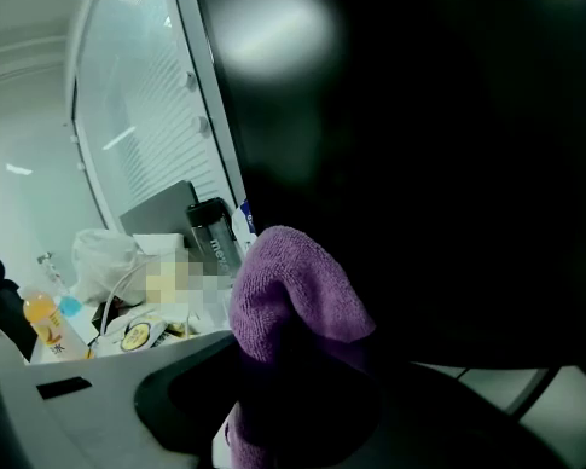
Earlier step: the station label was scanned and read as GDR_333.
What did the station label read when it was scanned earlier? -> GDR_333
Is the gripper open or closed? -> The gripper looks closed on the cloth.
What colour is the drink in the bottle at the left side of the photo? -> Orange
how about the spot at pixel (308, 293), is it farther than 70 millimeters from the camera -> yes
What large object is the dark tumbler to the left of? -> The large black screen
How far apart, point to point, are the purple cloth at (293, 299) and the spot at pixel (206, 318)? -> Approximately 215 millimeters.
